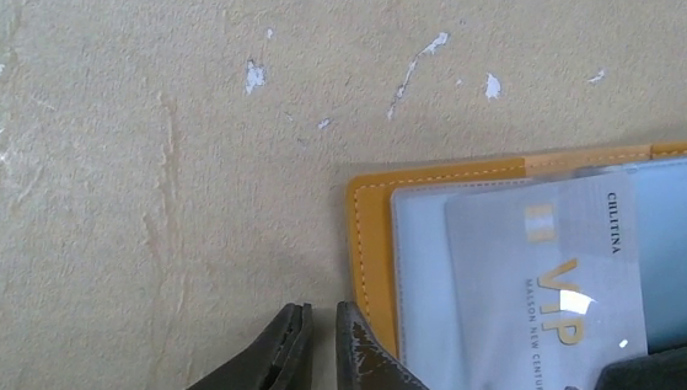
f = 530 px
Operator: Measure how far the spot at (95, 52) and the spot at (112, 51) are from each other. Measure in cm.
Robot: Close to 0.4 cm.
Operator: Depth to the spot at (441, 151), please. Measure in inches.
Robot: I'd estimate 6.2 in.
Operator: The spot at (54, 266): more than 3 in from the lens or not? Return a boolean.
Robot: true
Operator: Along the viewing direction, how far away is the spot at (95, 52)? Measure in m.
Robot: Around 0.138 m.
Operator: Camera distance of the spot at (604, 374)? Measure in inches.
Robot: Its depth is about 6.1 in.
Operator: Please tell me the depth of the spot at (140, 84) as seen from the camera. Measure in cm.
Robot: Estimated at 14.0 cm.
